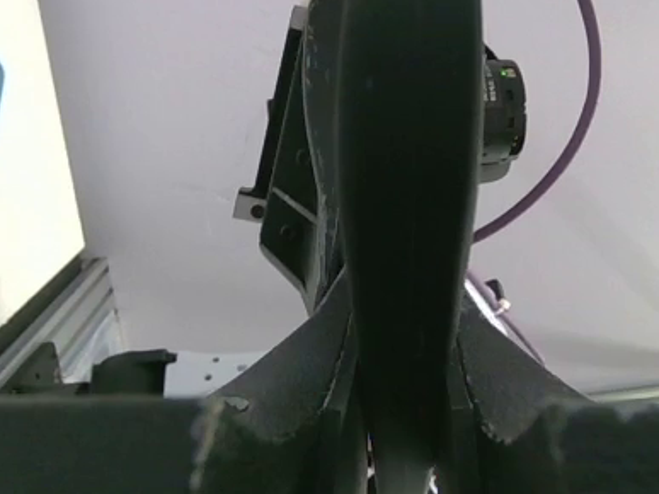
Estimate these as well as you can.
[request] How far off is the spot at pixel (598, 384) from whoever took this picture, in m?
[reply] Depth: 0.987 m.
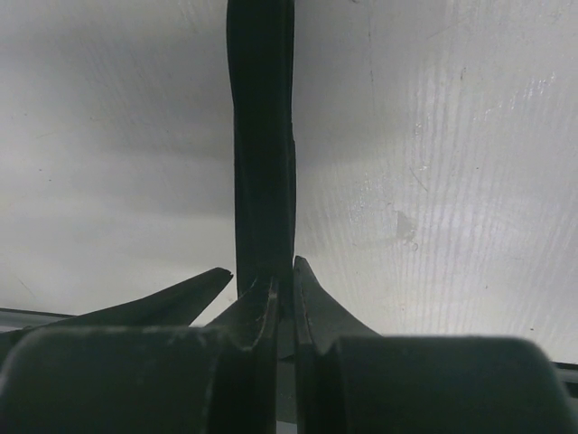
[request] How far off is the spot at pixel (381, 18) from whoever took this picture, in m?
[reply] Depth: 0.124 m.
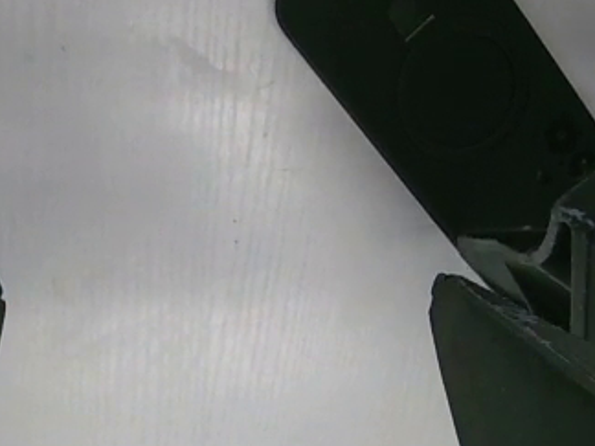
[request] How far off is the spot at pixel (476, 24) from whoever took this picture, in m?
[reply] Depth: 0.276 m.
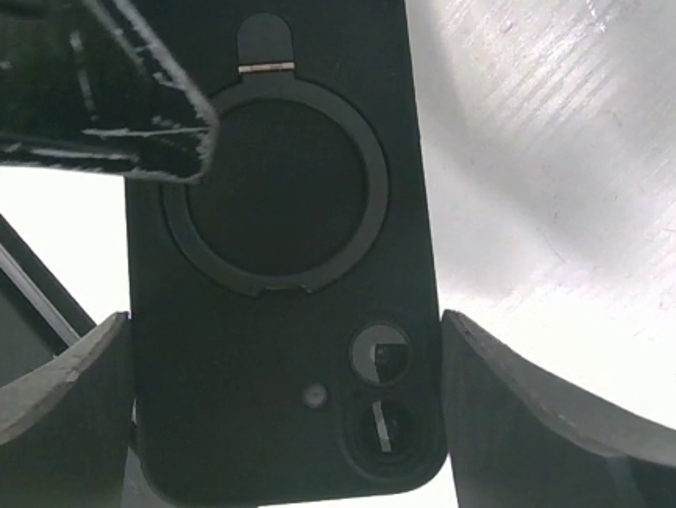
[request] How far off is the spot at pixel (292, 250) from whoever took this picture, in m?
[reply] Depth: 0.144 m.
